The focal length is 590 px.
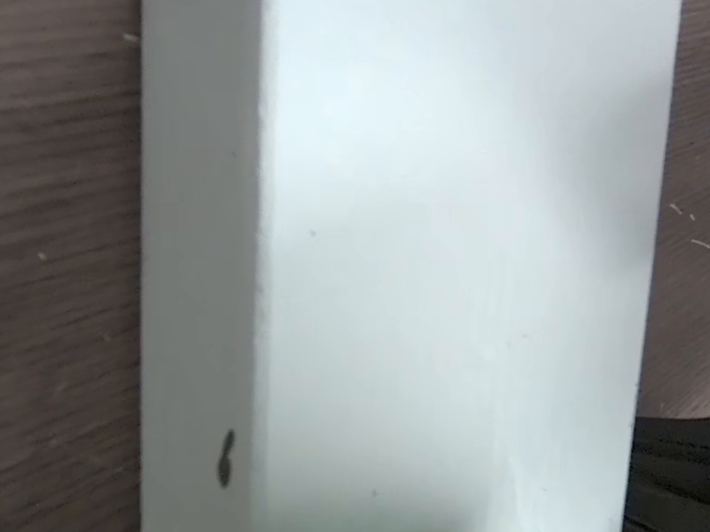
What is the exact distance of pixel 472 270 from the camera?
0.325 ft

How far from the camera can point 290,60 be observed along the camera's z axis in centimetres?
7.8

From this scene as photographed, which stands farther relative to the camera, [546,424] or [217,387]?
[546,424]

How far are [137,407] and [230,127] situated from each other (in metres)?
0.056

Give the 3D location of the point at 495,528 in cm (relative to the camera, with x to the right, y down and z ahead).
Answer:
(2.7, 4.7, 10.6)

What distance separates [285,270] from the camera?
3.09 inches

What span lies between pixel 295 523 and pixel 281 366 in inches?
0.84

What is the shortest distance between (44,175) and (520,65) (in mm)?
81

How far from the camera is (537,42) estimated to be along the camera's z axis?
0.106 meters

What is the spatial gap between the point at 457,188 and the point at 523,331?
0.029 metres

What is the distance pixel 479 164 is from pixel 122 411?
0.076 metres

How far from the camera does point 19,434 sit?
3.90 inches

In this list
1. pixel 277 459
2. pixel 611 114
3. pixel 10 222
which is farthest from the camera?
pixel 611 114

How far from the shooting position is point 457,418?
0.323 ft

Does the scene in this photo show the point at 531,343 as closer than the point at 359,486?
No

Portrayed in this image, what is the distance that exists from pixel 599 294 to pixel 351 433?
0.215 ft

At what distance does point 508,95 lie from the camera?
10.2 cm

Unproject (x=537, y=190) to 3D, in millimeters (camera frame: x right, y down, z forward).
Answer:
(33, -12, 108)

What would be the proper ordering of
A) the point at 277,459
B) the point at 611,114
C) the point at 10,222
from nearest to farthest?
the point at 277,459 < the point at 10,222 < the point at 611,114

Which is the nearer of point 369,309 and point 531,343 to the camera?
point 369,309

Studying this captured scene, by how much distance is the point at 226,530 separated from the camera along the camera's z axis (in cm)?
8.1

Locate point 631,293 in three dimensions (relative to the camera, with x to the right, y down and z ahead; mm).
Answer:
(61, 6, 129)

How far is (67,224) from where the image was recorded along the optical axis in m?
0.103
